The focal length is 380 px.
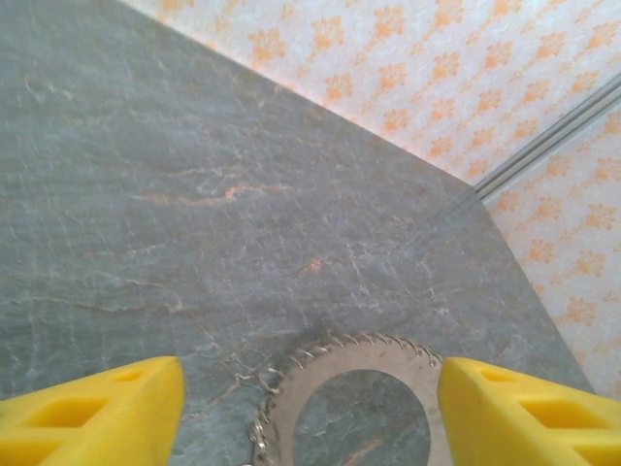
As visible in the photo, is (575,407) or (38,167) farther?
(38,167)

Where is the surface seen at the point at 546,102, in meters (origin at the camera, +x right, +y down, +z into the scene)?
(0.488, -0.266, 0.765)

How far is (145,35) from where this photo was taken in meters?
0.462

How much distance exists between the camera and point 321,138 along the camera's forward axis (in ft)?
1.897

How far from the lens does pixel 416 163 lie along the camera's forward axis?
2.493ft

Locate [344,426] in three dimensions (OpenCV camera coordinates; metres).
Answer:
(0.031, 0.154, 0.303)

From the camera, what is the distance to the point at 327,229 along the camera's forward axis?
448 millimetres

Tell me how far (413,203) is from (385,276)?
0.221 metres

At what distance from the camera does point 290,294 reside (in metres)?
0.352

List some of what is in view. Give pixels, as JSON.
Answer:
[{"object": "keyring", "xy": [359, 345]}]

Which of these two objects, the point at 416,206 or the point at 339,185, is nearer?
the point at 339,185

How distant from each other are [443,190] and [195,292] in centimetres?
60.9

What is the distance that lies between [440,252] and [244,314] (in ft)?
1.252

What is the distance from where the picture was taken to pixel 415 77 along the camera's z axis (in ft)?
2.167

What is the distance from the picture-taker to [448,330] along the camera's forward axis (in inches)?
18.68

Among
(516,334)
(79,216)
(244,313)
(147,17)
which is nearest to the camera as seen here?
(79,216)

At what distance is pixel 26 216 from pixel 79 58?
201 millimetres

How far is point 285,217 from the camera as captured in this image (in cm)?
41.5
